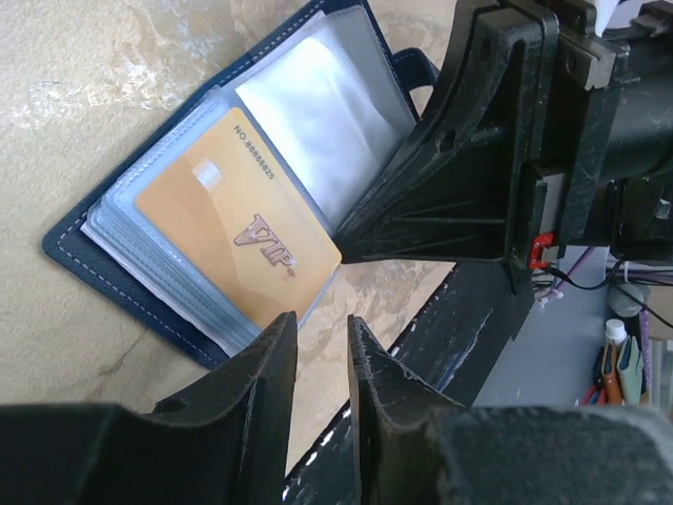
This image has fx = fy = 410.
### nearest to the jaws — the blue card holder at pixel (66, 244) or the gold VIP card? Tell me briefly.
The closer one is the gold VIP card.

